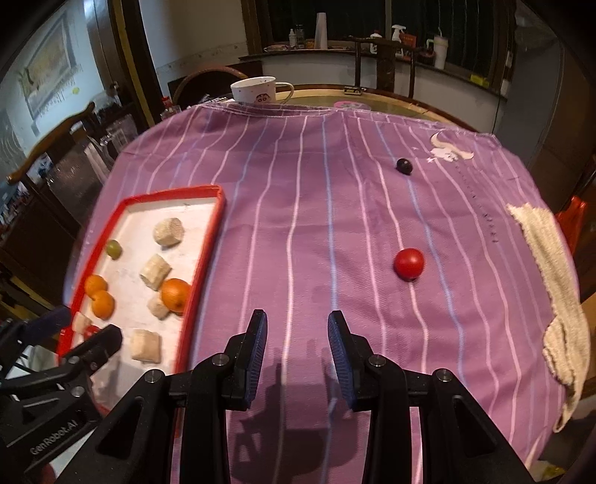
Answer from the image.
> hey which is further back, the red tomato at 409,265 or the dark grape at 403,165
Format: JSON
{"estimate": "dark grape"}
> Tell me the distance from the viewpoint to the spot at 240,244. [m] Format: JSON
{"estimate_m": 0.256}
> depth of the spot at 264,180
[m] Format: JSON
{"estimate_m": 0.318}
